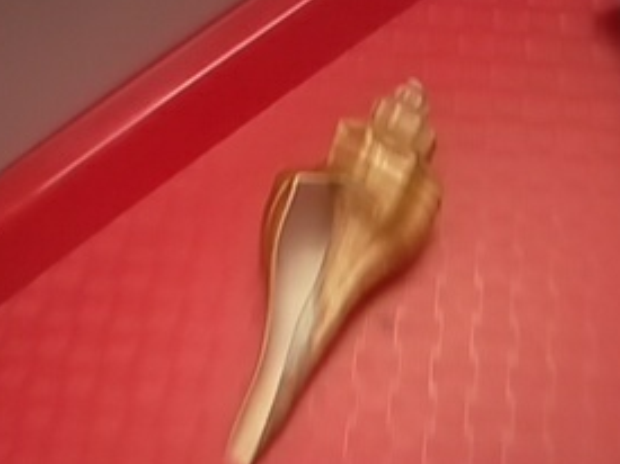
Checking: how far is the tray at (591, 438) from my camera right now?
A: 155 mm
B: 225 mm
A
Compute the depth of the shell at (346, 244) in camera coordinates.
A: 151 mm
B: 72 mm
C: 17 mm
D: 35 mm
A
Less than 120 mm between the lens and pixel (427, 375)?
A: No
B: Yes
A
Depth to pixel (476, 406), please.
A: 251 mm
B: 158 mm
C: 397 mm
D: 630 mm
B
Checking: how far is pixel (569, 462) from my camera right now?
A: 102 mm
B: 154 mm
B
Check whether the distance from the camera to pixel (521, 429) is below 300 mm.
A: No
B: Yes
B
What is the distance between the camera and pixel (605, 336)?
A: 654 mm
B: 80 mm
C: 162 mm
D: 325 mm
C
